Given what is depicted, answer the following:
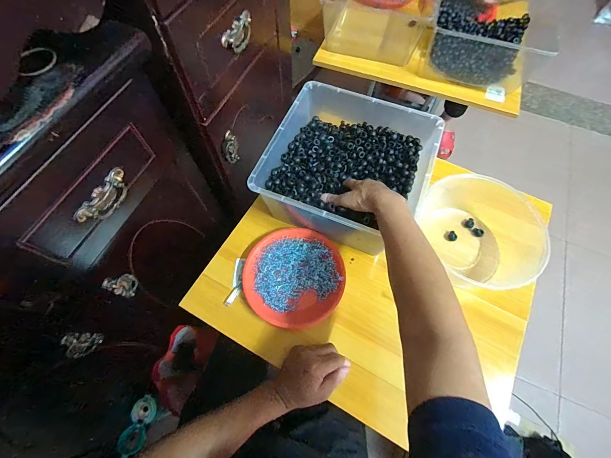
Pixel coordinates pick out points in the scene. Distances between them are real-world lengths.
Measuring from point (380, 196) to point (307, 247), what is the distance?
0.629 feet

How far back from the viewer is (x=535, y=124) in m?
1.352

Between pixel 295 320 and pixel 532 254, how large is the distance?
0.467 metres

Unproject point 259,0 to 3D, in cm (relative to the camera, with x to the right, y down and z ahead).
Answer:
(-8.5, -42.2, 52.0)

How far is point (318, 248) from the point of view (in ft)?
1.888

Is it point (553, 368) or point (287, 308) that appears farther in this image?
point (553, 368)

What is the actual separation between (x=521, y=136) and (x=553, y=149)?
0.144 m

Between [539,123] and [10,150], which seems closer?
[10,150]

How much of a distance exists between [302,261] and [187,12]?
43.3cm

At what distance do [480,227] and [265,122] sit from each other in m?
0.580

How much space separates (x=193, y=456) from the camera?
0.373m

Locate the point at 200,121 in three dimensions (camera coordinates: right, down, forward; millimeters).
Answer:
(-186, -192, 501)

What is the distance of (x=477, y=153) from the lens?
1.517 metres

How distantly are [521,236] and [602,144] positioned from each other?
4.895 ft

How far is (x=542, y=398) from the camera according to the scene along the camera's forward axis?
110.1 centimetres

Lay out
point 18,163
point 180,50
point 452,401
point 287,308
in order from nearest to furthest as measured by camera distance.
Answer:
point 452,401, point 18,163, point 180,50, point 287,308

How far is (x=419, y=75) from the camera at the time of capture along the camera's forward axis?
0.853 meters

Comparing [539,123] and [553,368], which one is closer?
[553,368]

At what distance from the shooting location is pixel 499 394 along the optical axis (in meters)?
0.515

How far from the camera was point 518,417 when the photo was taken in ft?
2.422

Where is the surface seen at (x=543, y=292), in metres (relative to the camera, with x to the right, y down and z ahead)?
(1.020, 0.273, 1.213)

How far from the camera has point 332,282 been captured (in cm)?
54.9

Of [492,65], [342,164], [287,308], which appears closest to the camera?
[287,308]
